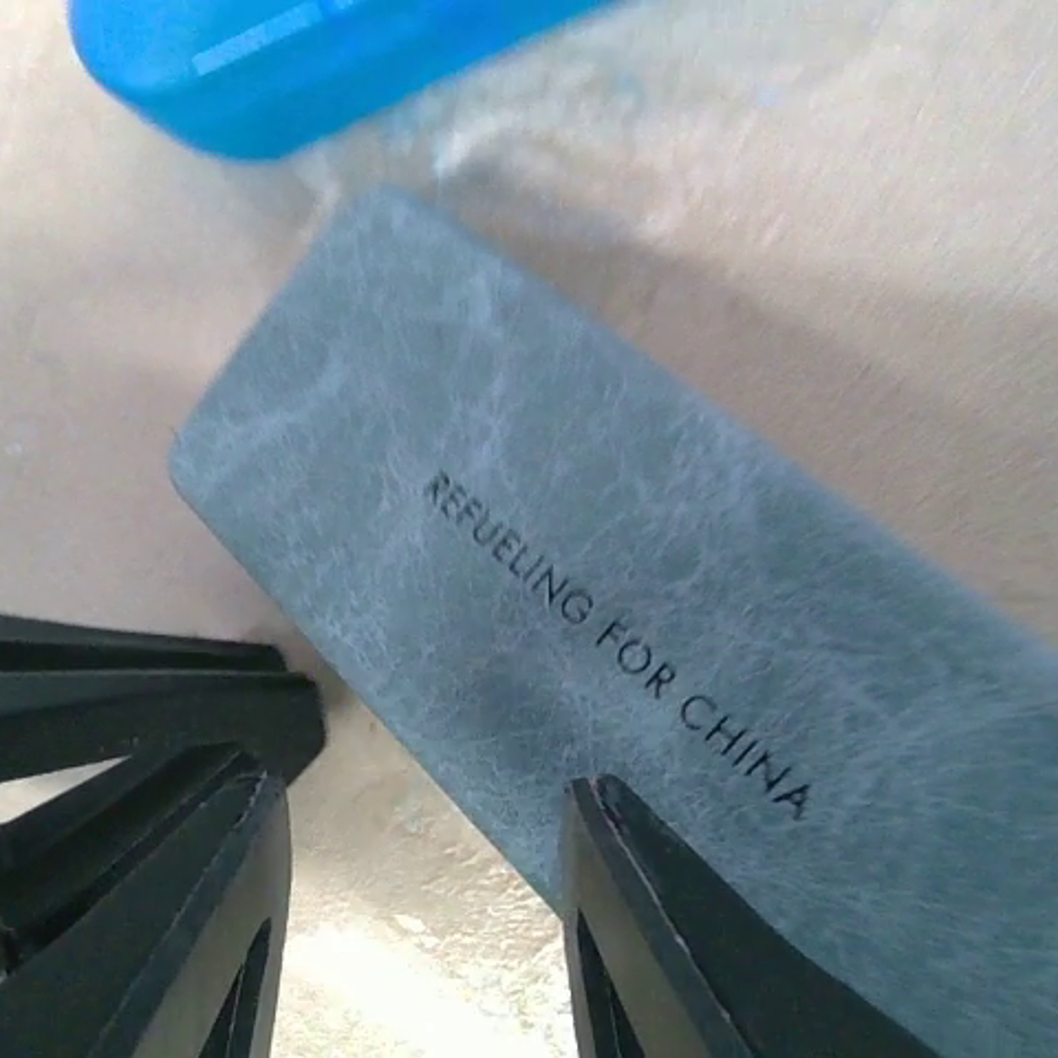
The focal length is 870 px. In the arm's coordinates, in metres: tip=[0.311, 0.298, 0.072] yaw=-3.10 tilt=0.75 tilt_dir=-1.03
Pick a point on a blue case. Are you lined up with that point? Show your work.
Blue case: pixel (247, 78)
Spot straight below the gripper: (502, 800)
Error right in the image: about -0.051 m
Error up in the image: about 0.130 m
Image right, in the arm's axes = (cos(yaw), sin(yaw)) = (cos(-3.10), sin(-3.10)) = (-0.999, -0.042)
Image up, in the arm's axes = (-sin(yaw), cos(yaw)) = (0.042, -0.999)
Move = error right * image right + error up * image up = -0.051 * (-0.999, -0.042) + 0.130 * (0.042, -0.999) = (0.056, -0.128) m
Target = tip + move = (0.311, 0.298) + (0.056, -0.128) = (0.367, 0.170) m
Length of the move = sqrt(0.056^2 + (-0.128)^2) = 0.140 m
Lined up (within 0.02 m)? 0.140 >= 0.02, so no
